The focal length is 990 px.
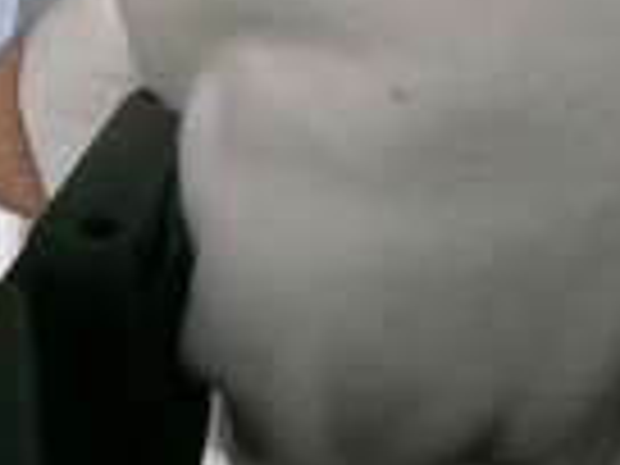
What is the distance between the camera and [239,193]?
0.08 m

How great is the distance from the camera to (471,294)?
0.07m

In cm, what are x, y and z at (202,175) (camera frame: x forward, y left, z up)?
(8.2, 0.9, 0.5)

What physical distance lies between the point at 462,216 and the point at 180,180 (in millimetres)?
28

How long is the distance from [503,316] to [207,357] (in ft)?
0.08

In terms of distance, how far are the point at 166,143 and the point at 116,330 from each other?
0.79 inches

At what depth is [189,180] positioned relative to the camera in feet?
0.28

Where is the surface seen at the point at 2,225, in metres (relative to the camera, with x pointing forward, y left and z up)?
(0.280, 0.084, 0.003)

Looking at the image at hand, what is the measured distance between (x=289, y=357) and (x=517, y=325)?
0.02 m

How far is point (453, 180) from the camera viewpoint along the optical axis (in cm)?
6.9

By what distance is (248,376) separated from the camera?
81mm

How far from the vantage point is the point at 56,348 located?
8.0cm

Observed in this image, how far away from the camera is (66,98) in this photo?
114 millimetres

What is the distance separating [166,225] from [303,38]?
20mm

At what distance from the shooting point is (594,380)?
74 mm

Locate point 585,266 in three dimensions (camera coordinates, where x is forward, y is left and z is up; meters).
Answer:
(0.070, -0.020, -0.002)

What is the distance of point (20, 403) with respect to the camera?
0.218 feet

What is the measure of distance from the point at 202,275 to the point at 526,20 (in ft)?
0.11
